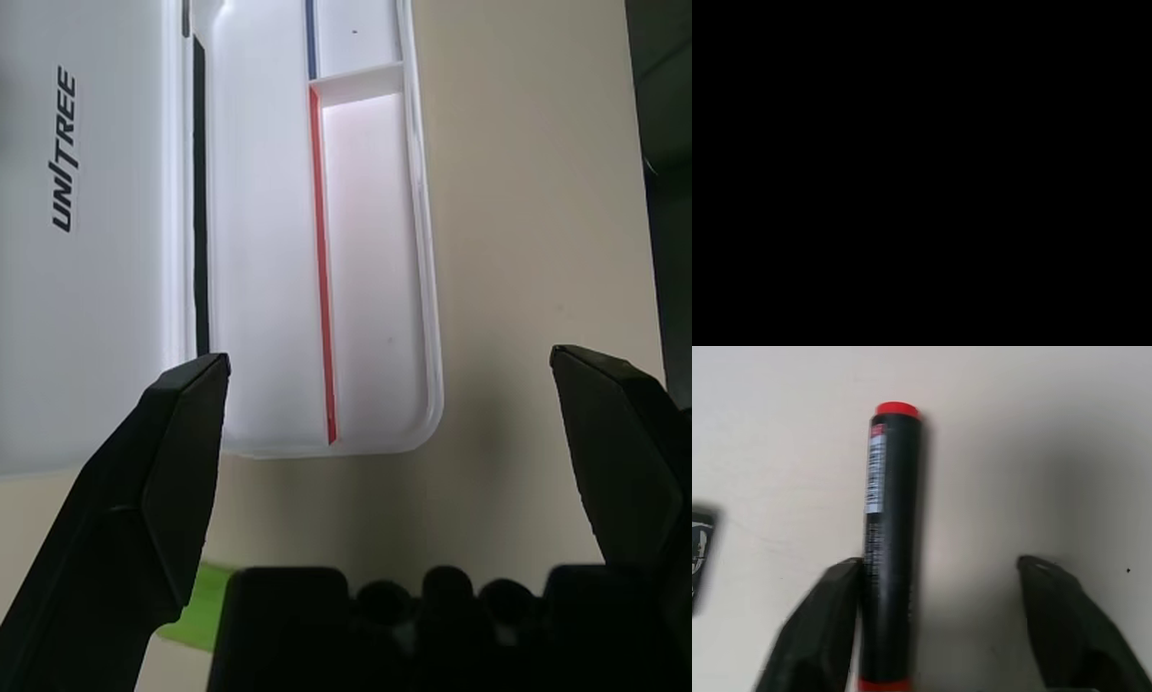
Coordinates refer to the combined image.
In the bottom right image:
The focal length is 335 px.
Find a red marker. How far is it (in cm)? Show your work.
Location: (889, 551)
Edge pixels: (864, 547), (919, 549)
Apparent size = √((919 − 864)² + (549 − 547)²) = 55 px
Real size ≈ 2.0 cm
Distance = focal length × real size / apparent size = 335 × 2.0 / 55 = 12.2 cm
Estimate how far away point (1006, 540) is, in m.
0.12
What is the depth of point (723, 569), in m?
0.13
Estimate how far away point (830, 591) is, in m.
0.09
